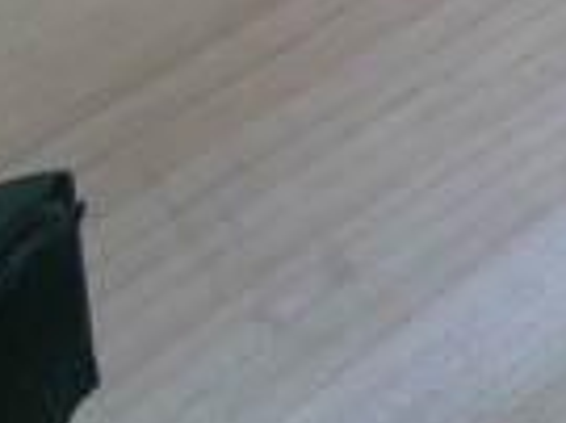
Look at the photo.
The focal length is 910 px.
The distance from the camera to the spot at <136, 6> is 20.7 centimetres.
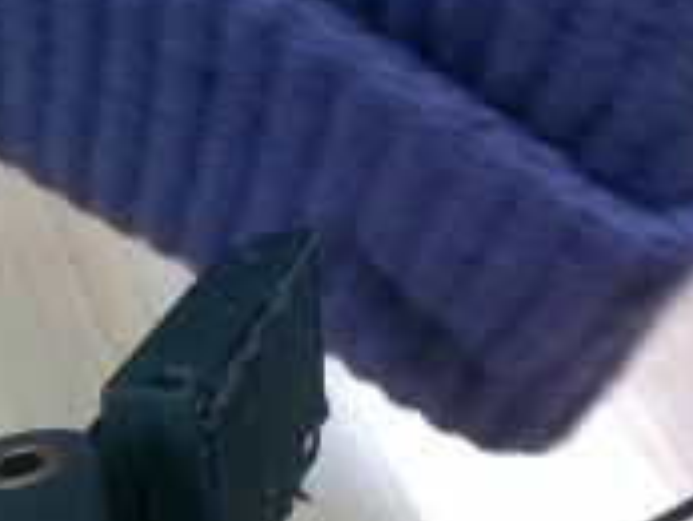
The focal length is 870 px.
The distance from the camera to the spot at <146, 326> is 32.9 centimetres.
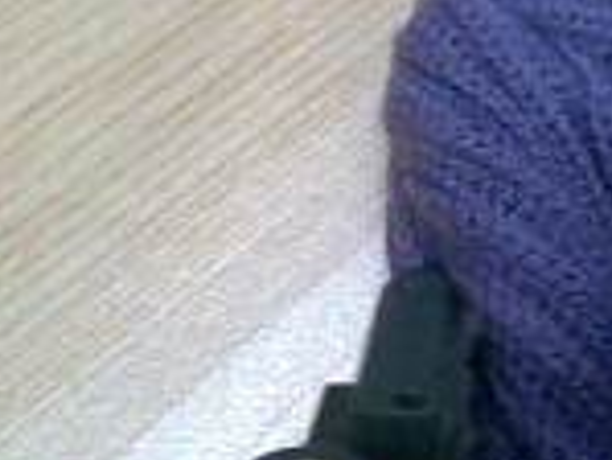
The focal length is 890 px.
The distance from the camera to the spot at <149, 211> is 12.8 centimetres.
